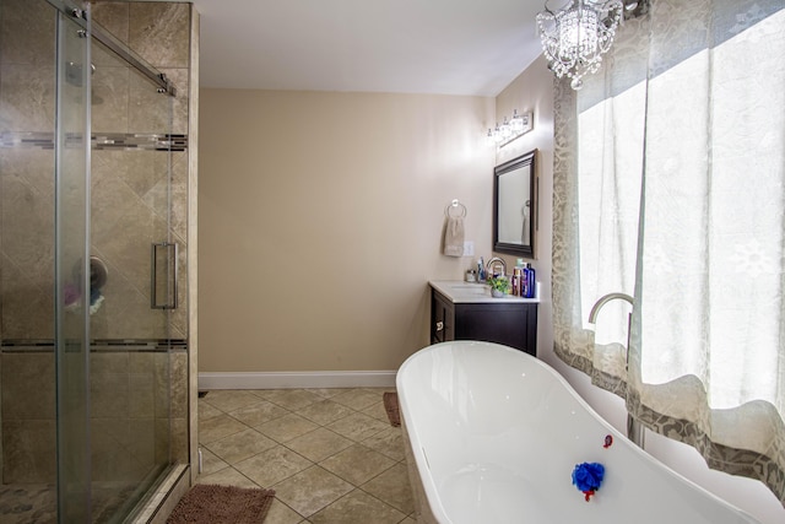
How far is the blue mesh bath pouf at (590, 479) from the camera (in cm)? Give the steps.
Edge pixels: (587, 462), (587, 501)
True span ≈ 14.4 cm
Span in the image = 501 - 462 = 39 px
Focal length ≈ 420 px
Distance = focal length * true span / span in the image = 420 * 14.4 / 39 = 155.1 cm
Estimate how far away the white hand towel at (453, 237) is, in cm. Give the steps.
Edge pixels: (457, 216), (452, 257)
True span ≈ 33.2 cm
Span in the image = sqrt((457 - 452)^2 + (257 - 216)^2) = 41 px
Distance = focal length * true span / span in the image = 420 * 33.2 / 41 = 340.1 cm
